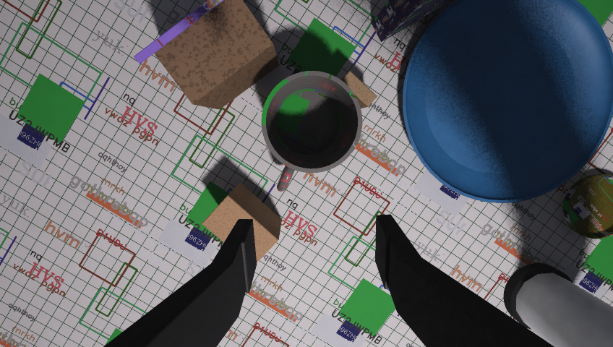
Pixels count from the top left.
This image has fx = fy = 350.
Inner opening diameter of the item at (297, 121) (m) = 0.087
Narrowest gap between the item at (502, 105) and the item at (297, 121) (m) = 0.070
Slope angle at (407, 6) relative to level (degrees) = 90
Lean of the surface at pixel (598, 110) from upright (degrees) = 56
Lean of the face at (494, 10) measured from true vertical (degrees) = 68
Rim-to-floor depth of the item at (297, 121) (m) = 0.116
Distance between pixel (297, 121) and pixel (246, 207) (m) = 0.130
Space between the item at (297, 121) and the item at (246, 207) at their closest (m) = 0.038
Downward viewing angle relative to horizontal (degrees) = 82
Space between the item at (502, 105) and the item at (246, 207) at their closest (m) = 0.190
